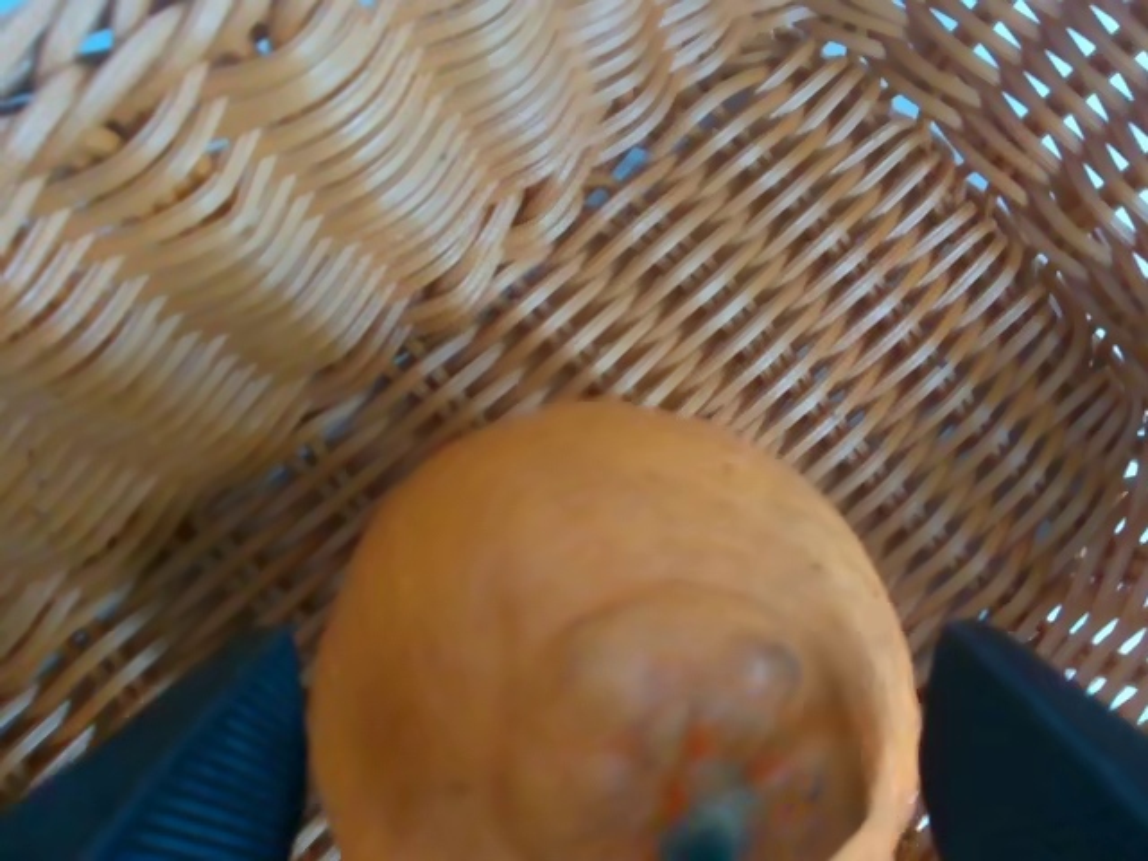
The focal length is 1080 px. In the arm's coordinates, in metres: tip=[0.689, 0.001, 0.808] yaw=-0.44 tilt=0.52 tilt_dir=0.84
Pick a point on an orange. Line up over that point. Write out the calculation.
Orange: at (610, 628)
Spot straight below the gripper: (613, 702)
Gap right in the picture ~ -0.004 m
Gap up in the picture ~ 0.010 m
Picture right, in the arm's axes = (cos(yaw), sin(yaw)) = (cos(-0.44), sin(-0.44)) = (0.905, -0.426)
Picture up, in the arm's axes = (-sin(yaw), cos(yaw)) = (0.426, 0.905)
Move = gap right * picture right + gap up * picture up = -0.004 * (0.905, -0.426) + 0.010 * (0.426, 0.905) = (0.001, 0.011) m
New position = tip + move = (0.689, 0.001) + (0.001, 0.011) = (0.690, 0.012) m
Length of the move = sqrt(0.001**2 + 0.011**2) = 0.011 m
Lined up already (within 0.02 m)? 0.011 < 0.02, so yes
